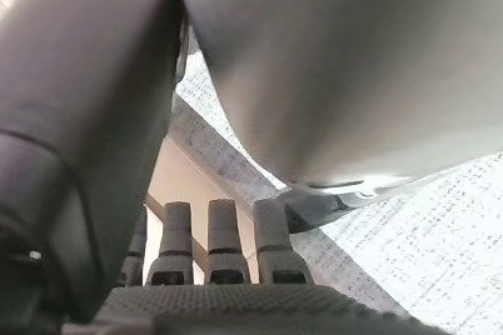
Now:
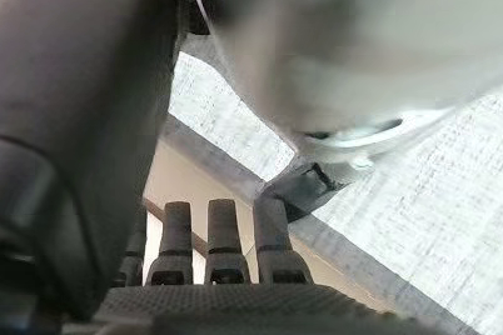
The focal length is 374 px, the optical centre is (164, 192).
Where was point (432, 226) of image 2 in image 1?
[441, 261]
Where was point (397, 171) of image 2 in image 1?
[415, 200]
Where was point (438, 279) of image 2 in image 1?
[439, 314]
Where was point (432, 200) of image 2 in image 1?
[446, 234]
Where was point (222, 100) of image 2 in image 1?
hidden
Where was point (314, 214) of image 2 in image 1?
[322, 230]
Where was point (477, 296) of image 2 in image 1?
out of view
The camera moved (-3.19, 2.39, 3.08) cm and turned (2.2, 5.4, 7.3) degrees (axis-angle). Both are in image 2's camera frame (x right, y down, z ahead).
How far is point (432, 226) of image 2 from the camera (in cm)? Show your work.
Match in image 1: (441, 261)
Lens distortion: small
With the camera's turn undone = (441, 261) rotated by (-2.2, -5.4, -7.3) degrees = (398, 239)
Disparity in x = 398 - 432 = -34 px
Pixels from centre = 398 - 164 = 234 px
Depth = (focal length * move right - pixels from centre * move ahead) / disparity = (374 * (-3.19) - 234 * 3.08) / (-34) = (-1193.06 - 720.72) / (-34) = -1913.78 / (-34) = 56.3 cm
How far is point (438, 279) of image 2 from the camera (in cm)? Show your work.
Match in image 1: (439, 314)
Lens distortion: small
With the camera's turn undone = (439, 314) rotated by (-2.2, -5.4, -7.3) degrees = (404, 290)
Disparity in x = 404 - 438 = -34 px
Pixels from centre = 404 - 164 = 240 px
Depth = (focal length * move right - pixels from centre * move ahead) / disparity = (374 * (-3.19) - 240 * 3.08) / (-34) = (-1193.06 - 739.2) / (-34) = -1932.26 / (-34) = 56.8 cm
